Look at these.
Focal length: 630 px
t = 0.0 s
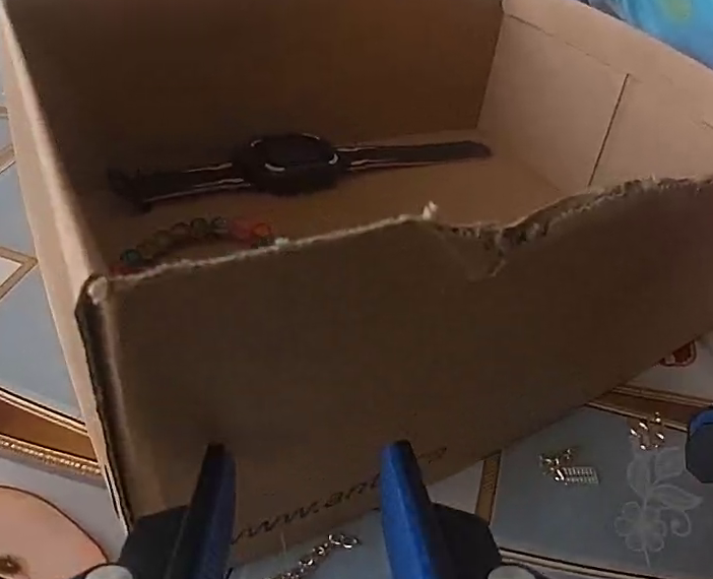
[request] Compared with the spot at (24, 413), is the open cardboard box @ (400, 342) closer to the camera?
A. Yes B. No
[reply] A.
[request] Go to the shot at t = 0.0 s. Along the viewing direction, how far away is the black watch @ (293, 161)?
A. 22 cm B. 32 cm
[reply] B.
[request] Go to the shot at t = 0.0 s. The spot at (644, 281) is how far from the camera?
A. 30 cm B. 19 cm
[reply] B.
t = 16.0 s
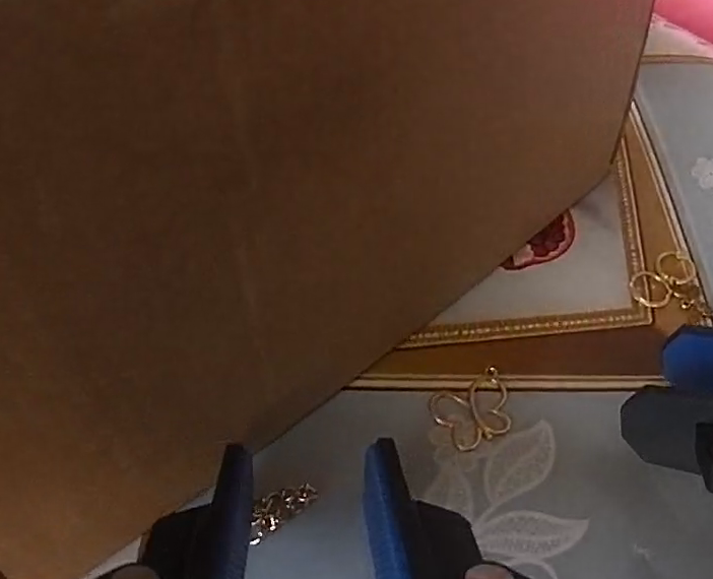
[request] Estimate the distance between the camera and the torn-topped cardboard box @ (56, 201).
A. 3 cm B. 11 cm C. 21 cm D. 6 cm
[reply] D.
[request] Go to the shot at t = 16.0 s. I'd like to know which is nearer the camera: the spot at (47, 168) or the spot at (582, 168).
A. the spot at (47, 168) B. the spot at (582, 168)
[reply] A.
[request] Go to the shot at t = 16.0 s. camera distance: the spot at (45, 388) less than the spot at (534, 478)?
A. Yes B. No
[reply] A.
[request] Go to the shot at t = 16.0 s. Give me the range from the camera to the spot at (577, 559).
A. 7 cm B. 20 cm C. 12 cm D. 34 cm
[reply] C.
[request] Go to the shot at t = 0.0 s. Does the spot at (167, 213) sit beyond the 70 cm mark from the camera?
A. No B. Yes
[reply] A.
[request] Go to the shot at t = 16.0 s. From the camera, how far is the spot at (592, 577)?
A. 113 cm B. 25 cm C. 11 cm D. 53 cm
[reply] C.
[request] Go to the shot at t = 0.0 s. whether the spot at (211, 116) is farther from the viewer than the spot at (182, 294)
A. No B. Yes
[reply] B.
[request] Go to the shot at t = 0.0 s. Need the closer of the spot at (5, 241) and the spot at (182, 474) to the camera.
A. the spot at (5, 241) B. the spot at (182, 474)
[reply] B.
